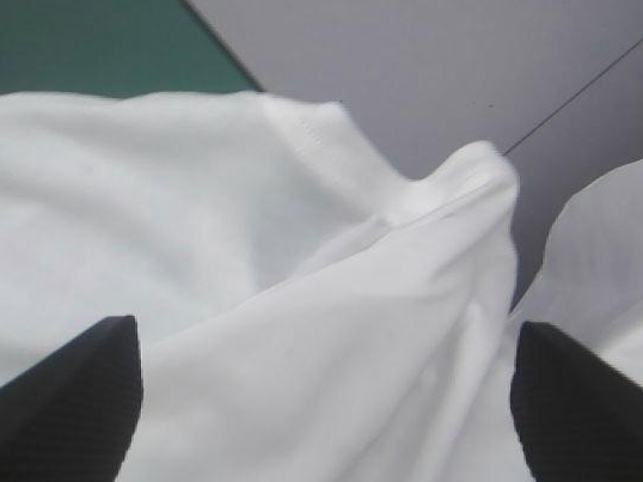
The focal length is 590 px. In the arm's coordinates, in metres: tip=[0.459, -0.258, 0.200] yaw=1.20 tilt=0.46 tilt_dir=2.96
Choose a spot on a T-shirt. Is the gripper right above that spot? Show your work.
T-shirt: at (298, 304)
Going straight down, the gripper lands at: (350, 308)
Gap right in the picture ≈ -0.023 m
Gap up in the picture ≈ 0.001 m
Picture right, in the arm's axes = (cos(yaw), sin(yaw)) = (cos(1.20), sin(1.20)) = (0.362, 0.932)
Picture up, in the arm's axes = (-sin(yaw), cos(yaw)) = (-0.932, 0.362)
Move = gap right · picture right + gap up · picture up = -0.023 · (0.362, 0.932) + 0.001 · (-0.932, 0.362) = (-0.009, -0.021) m
New position = tip + move = (0.459, -0.258) + (-0.009, -0.021) = (0.450, -0.279) m
Distance to move = √((-0.009)² + (-0.021)²) = 0.023 m
Lined up (within 0.02 m)? 0.023 ≥ 0.02, so no
